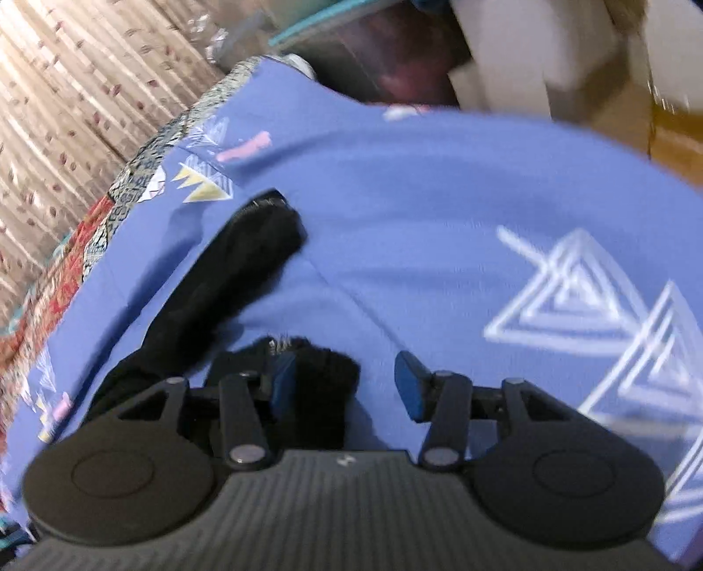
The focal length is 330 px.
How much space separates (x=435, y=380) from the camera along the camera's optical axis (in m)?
0.10

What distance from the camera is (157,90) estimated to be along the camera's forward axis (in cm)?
81.6

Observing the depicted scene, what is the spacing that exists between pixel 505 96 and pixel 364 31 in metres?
0.18

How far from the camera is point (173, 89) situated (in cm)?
84.3

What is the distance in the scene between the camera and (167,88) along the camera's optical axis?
0.83 m

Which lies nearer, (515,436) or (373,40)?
(515,436)

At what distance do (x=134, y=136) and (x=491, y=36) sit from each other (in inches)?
44.13

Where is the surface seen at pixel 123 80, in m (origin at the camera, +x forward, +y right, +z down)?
(0.733, -0.731, -0.687)

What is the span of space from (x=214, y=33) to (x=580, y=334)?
1.20 meters

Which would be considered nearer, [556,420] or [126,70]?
[556,420]

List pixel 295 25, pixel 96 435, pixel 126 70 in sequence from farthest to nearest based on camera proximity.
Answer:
pixel 126 70 → pixel 295 25 → pixel 96 435

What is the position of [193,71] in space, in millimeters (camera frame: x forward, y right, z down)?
(834, -506, -721)

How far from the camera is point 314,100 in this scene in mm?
340

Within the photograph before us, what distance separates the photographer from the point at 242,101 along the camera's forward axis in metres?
0.39

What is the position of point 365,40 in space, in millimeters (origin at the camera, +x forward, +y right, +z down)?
(309, 23, -294)

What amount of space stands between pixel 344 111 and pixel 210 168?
0.657ft

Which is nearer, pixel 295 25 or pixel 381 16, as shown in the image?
pixel 381 16

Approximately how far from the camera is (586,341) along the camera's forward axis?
0.10 metres

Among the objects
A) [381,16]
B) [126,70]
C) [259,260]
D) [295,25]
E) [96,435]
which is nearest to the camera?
[96,435]

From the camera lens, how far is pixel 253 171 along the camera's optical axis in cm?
33.7

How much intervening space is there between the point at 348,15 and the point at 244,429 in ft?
1.35

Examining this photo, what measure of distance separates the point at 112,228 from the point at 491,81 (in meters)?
0.56

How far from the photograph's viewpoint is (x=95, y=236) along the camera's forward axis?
1.441ft
